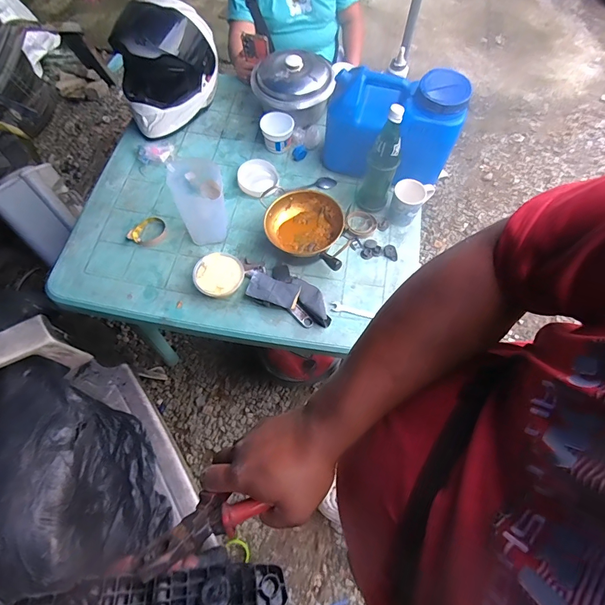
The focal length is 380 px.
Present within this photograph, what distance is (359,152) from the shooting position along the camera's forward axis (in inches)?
38.32

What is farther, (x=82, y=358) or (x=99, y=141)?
(x=99, y=141)

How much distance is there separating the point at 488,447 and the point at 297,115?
1.02 metres

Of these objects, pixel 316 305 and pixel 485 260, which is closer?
pixel 485 260

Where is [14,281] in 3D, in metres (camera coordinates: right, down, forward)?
(-1.233, -0.089, 1.618)

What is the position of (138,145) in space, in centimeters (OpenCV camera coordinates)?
(-46.5, -44.4, 106.8)

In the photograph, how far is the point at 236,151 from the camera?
1091 millimetres

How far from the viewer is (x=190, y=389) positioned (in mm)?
1485

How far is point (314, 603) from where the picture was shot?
3.940 ft

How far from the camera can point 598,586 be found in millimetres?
169

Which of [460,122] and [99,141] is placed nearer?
[460,122]

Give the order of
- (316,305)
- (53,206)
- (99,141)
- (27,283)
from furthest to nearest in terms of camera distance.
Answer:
1. (99,141)
2. (27,283)
3. (53,206)
4. (316,305)

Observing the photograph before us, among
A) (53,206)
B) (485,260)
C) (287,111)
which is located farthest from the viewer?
(53,206)

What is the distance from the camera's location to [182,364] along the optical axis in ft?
4.95

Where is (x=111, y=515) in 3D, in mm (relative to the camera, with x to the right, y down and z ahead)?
(-470, 523, 927)

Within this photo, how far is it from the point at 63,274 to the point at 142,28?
25.22 inches

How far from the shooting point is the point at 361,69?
0.86 metres

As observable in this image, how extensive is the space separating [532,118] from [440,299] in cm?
233.8

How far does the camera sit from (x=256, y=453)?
37.6 centimetres

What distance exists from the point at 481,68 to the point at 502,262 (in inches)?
100.73

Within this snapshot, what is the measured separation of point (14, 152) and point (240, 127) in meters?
1.05

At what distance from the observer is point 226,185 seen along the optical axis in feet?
3.40

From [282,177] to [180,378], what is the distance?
2.915 feet
